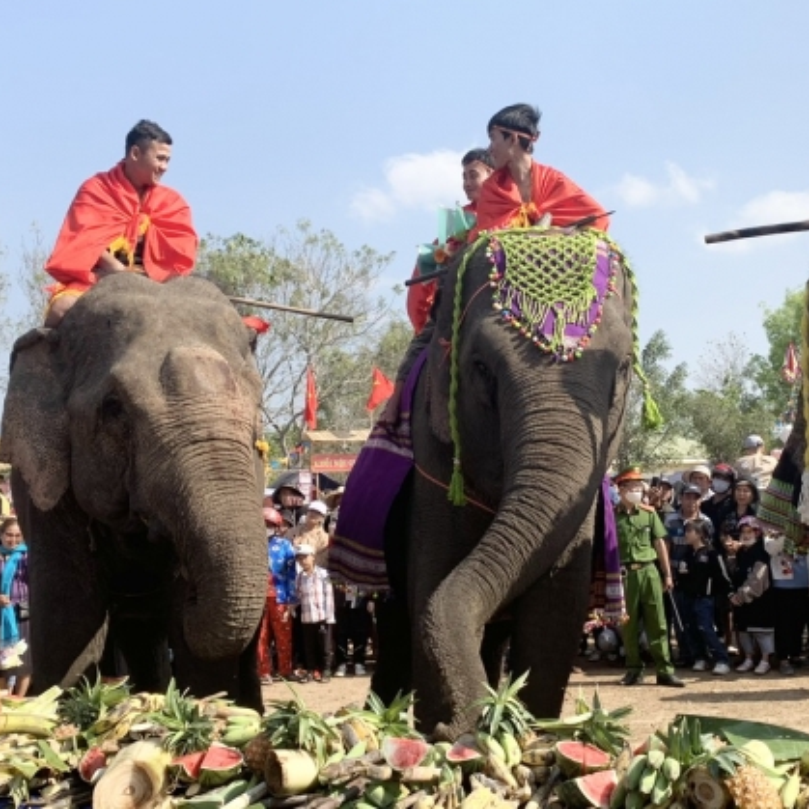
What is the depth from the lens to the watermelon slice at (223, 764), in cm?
348.4
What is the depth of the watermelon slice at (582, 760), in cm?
323.2
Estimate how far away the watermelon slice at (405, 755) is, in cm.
330.7
